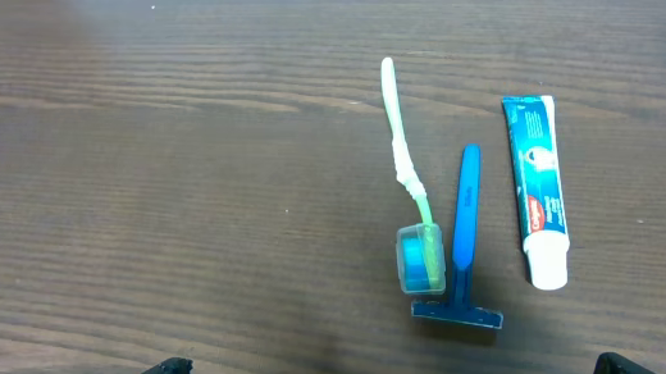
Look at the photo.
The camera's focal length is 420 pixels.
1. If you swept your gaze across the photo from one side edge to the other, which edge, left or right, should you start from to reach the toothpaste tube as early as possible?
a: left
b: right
b: right
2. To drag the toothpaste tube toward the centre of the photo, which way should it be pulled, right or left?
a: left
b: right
a: left
